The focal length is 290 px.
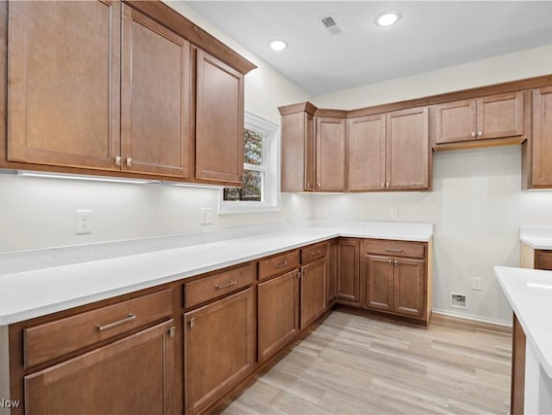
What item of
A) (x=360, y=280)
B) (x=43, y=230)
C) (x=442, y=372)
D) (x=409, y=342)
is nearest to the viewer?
(x=43, y=230)

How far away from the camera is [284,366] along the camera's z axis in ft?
7.39

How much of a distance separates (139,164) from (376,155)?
2.60 m

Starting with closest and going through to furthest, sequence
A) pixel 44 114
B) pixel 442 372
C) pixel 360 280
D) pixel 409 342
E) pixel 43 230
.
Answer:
pixel 44 114 → pixel 43 230 → pixel 442 372 → pixel 409 342 → pixel 360 280

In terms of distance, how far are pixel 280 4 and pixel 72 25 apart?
1.50 meters

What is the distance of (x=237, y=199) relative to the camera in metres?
2.97

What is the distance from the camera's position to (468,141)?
2.88 m

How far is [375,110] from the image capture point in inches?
131

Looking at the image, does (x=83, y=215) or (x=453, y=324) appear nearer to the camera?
(x=83, y=215)

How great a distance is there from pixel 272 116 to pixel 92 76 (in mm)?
2091

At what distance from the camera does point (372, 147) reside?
336cm

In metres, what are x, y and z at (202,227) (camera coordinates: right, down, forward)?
(-0.61, 0.17, 2.42)

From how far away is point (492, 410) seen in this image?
1.77m

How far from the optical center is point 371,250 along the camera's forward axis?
3.11 m

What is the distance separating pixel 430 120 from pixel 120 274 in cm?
313

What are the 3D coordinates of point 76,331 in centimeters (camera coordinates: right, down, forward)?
(-74, 46, 107)

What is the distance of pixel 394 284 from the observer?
118 inches

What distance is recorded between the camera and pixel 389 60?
10.1 feet

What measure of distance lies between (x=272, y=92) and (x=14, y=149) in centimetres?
256

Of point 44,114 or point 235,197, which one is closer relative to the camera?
point 44,114

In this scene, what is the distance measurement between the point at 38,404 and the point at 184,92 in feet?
5.42

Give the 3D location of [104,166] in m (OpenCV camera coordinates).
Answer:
(-0.86, -0.20, 1.46)

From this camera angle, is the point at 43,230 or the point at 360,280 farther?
the point at 360,280
